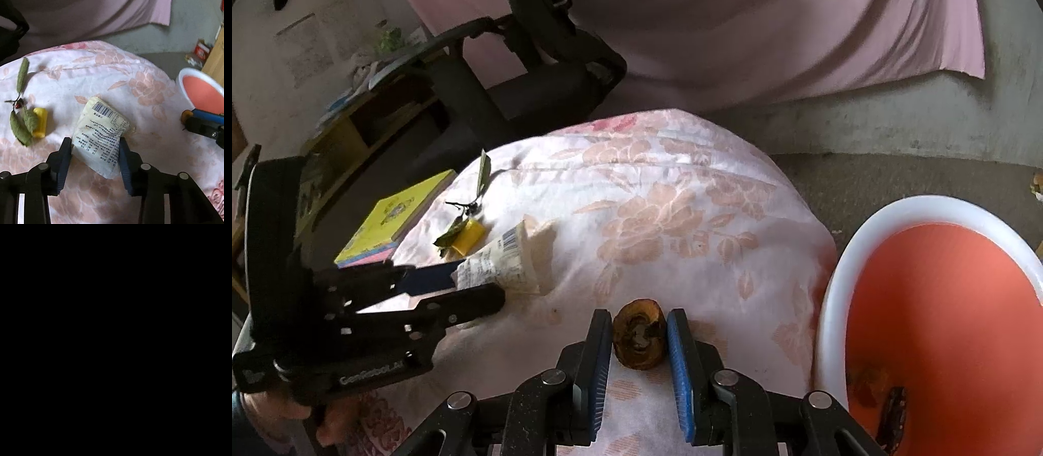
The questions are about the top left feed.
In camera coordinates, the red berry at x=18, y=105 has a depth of twelve centimetres.
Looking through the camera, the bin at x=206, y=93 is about thirty-eight centimetres away.
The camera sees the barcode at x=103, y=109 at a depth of thirteen centimetres.
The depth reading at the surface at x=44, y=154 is ten centimetres.
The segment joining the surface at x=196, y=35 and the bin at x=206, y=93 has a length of two hundred one centimetres.
